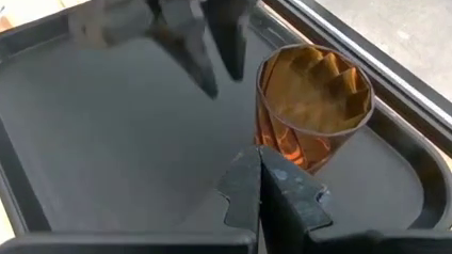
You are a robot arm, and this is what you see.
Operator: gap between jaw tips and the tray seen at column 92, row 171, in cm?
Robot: About 27.6 centimeters from the tray seen at column 92, row 171.
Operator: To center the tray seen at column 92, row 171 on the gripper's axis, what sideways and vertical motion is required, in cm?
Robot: Shift 14.5 centimeters left and 13.0 centimeters down.
